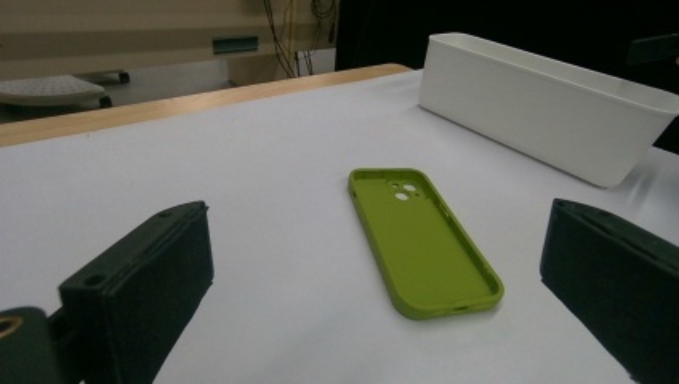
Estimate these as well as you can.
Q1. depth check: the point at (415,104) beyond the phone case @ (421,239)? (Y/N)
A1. Y.

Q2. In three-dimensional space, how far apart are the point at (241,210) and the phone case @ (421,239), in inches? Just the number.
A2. 5.6

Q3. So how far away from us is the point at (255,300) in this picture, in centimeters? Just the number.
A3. 20.9

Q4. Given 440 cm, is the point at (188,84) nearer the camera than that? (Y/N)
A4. Y.

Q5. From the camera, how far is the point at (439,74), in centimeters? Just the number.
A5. 45.6

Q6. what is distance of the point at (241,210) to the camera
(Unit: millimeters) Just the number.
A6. 272

